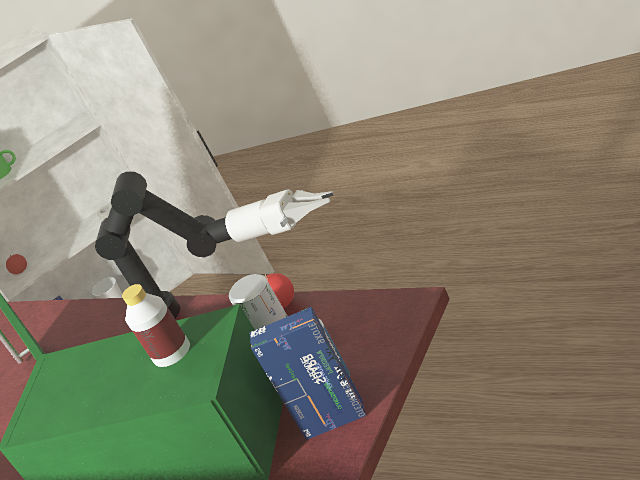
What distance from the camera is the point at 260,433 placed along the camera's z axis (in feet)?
5.18

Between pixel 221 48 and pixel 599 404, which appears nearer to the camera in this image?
pixel 599 404

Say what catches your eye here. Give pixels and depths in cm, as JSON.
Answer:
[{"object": "box", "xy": [307, 373], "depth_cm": 153.2}]

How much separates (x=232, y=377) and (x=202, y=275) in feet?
7.41

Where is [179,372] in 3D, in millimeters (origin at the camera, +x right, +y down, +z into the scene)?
(-196, 185, 1554)

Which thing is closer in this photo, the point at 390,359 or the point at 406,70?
the point at 390,359

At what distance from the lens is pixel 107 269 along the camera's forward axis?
3.82 m

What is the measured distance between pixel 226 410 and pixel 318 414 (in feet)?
0.48

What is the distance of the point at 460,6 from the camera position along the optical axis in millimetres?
3797

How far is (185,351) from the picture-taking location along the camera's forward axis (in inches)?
62.26

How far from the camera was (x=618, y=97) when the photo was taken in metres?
3.60

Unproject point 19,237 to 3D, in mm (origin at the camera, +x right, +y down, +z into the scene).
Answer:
(-979, -8, 3626)

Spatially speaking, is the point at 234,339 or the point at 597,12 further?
the point at 597,12

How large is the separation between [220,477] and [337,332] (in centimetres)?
31.8

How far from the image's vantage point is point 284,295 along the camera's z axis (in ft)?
6.04

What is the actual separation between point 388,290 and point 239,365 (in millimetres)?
330

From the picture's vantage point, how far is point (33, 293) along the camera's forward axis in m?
3.71

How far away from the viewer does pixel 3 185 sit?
3.39 meters
